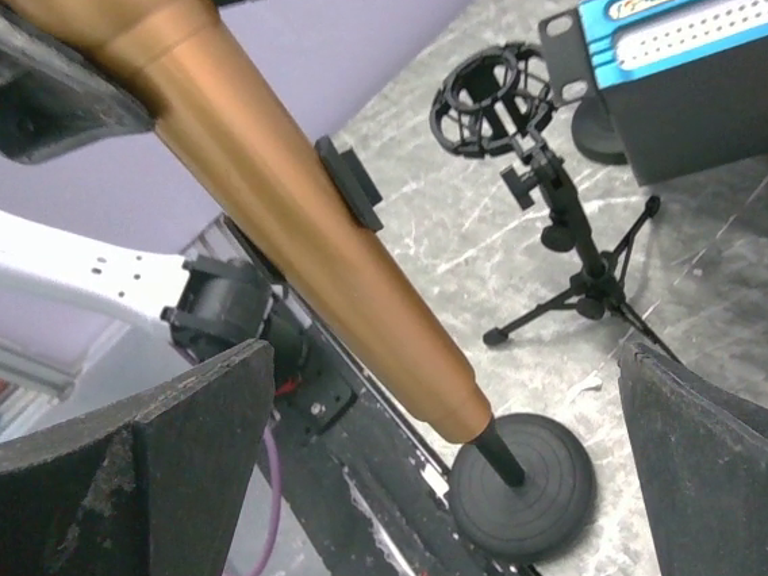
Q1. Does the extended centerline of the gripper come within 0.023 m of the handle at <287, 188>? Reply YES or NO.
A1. NO.

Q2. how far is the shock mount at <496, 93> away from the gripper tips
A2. Approximately 0.264 m.

